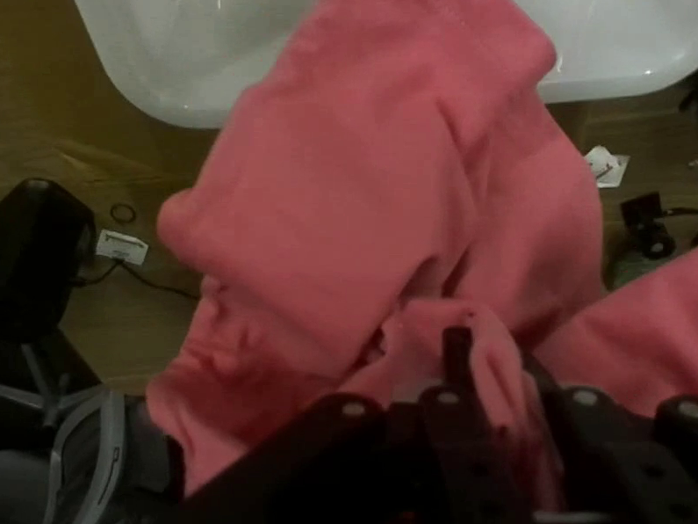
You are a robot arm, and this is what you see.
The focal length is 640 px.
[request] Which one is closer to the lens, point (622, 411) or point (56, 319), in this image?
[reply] point (622, 411)
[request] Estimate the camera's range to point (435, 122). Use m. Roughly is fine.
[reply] about 0.17 meters
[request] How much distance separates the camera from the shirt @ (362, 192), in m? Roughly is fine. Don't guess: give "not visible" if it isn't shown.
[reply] about 0.16 meters
